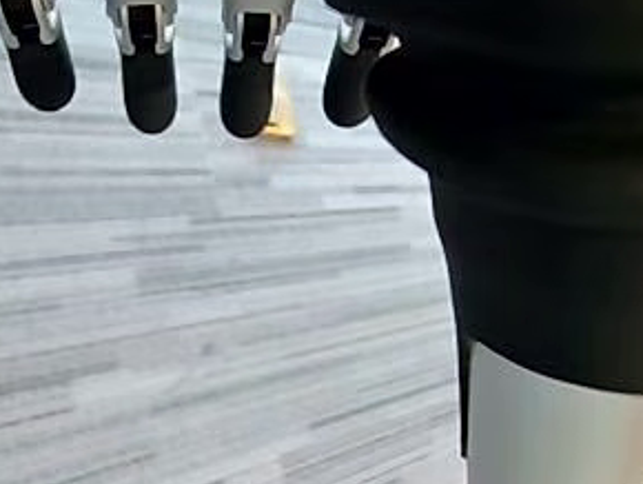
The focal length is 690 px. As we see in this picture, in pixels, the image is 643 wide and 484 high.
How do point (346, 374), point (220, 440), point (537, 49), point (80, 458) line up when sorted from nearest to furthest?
point (537, 49) → point (80, 458) → point (220, 440) → point (346, 374)

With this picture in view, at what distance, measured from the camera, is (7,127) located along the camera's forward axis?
66.2 cm

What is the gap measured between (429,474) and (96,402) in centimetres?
56.4

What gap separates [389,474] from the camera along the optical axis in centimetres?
98.3

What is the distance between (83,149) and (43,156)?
5.0 centimetres

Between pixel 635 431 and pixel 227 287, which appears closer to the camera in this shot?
pixel 635 431

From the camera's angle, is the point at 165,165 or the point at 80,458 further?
the point at 165,165

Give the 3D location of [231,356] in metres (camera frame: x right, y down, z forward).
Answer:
(-0.109, 0.137, 0.818)

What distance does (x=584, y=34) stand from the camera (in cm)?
4.8

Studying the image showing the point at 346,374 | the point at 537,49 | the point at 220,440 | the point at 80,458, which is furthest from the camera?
the point at 346,374

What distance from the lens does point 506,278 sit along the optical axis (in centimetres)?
6.1

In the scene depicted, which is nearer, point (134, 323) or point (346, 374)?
point (134, 323)

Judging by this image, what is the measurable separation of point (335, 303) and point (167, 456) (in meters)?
0.353

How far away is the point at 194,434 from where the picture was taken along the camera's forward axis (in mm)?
750

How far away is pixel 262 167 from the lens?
937 mm

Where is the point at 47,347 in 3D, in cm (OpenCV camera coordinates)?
(-27.0, 10.4, 64.1)

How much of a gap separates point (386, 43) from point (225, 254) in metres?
0.723

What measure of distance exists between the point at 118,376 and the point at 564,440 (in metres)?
0.681

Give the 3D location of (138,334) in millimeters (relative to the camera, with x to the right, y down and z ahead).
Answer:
(-200, 100, 725)

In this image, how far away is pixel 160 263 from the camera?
76.9 centimetres

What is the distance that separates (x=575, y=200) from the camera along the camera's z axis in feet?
0.174

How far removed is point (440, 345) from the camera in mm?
1149

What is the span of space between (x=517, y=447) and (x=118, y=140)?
2.464 ft
